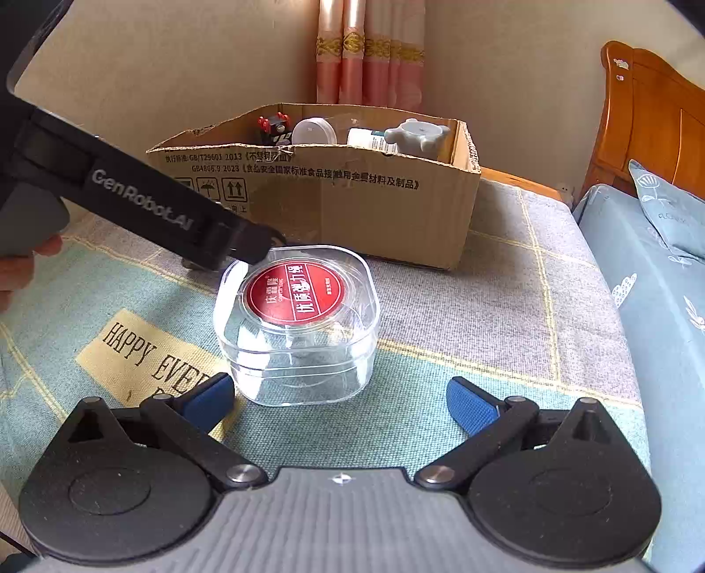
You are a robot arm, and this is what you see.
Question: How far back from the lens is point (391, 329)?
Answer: 18.7cm

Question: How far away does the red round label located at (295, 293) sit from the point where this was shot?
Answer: 13.6cm

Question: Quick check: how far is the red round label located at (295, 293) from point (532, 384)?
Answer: 13.5cm

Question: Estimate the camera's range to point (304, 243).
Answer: 24.0cm

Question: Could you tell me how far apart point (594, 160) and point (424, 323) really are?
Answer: 124.9cm

